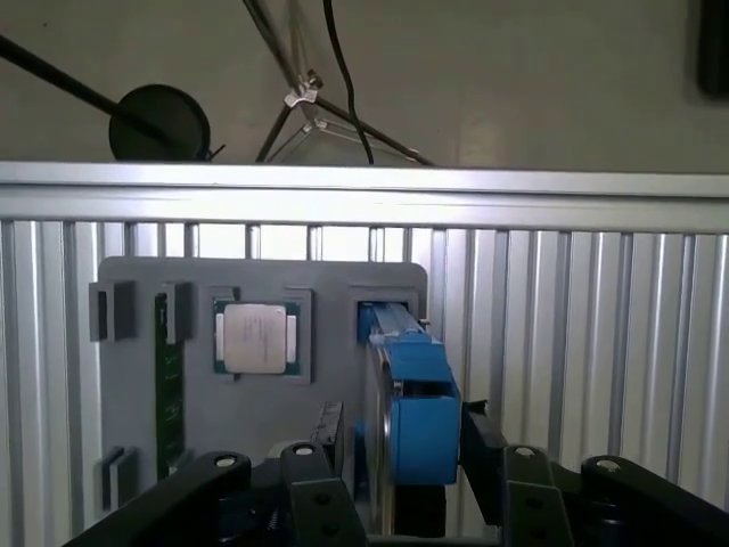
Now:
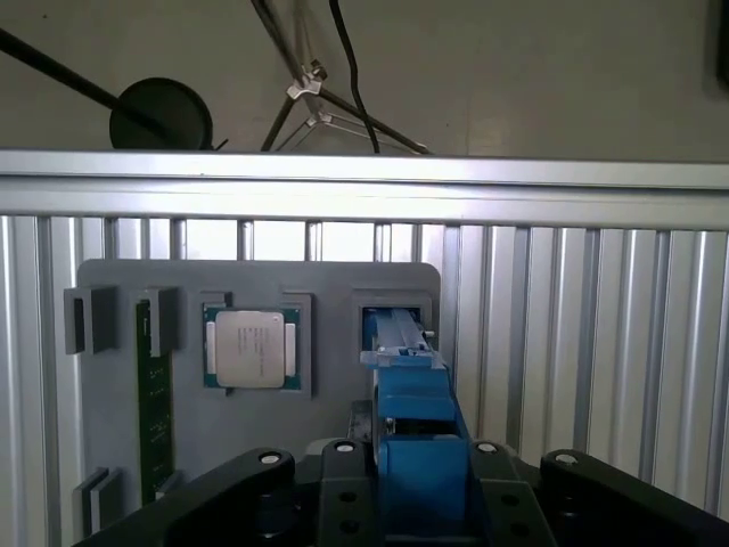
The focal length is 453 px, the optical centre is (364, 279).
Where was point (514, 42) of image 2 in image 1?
[503, 53]
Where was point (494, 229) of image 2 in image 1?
[477, 232]
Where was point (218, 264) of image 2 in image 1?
[226, 262]
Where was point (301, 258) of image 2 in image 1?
[303, 257]
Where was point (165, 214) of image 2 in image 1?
[180, 219]
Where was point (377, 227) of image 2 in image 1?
[372, 230]
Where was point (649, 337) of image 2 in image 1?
[615, 329]
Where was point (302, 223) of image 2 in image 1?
[304, 227]
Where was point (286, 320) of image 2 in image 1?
[288, 313]
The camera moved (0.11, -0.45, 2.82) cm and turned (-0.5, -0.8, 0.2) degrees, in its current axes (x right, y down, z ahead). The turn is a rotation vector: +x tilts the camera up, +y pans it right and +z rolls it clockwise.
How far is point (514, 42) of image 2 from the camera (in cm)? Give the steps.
In image 1: (503, 53)
Lens distortion: small
Without the rotation = (503, 53) rotated by (0.5, 0.8, -0.2) degrees = (510, 47)
Disparity in y = 47 - 42 = 5 px, too small to triangulate
Estimated depth: about 102.9 cm
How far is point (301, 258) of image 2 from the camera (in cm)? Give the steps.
In image 1: (303, 257)
Lens distortion: small
Without the rotation = (303, 257) rotated by (0.5, 0.8, -0.2) degrees = (309, 253)
Disparity in x = 309 - 301 = 8 px, too small to triangulate
Estimated depth: about 25.8 cm
